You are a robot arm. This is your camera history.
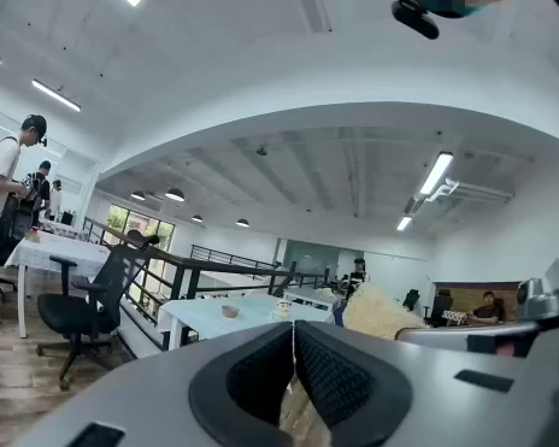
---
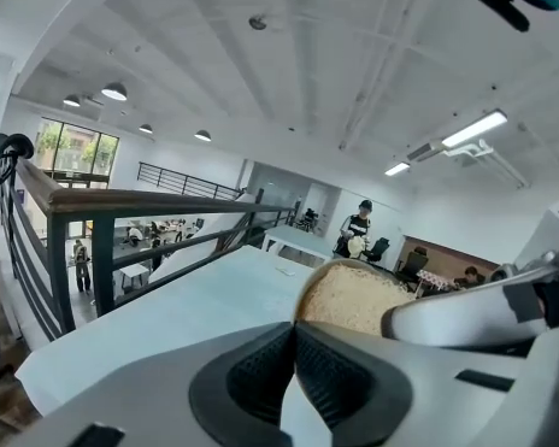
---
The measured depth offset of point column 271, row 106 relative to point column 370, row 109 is 1.9 m.
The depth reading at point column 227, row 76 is 3.6 m.
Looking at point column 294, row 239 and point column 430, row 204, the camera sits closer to point column 294, row 239.
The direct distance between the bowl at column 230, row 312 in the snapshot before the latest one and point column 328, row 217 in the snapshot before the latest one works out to 6.0 m.
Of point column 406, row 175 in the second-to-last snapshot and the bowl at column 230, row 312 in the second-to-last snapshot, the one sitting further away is point column 406, row 175 in the second-to-last snapshot.
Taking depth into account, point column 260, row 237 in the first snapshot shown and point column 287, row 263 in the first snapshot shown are 1.4 m apart.
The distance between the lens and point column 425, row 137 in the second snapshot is 3.0 m.
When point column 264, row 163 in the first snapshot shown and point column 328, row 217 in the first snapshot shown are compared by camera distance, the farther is point column 328, row 217 in the first snapshot shown.
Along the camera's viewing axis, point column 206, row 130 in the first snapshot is 1.6 m out.
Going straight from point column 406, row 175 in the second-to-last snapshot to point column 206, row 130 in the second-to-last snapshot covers 3.8 m.
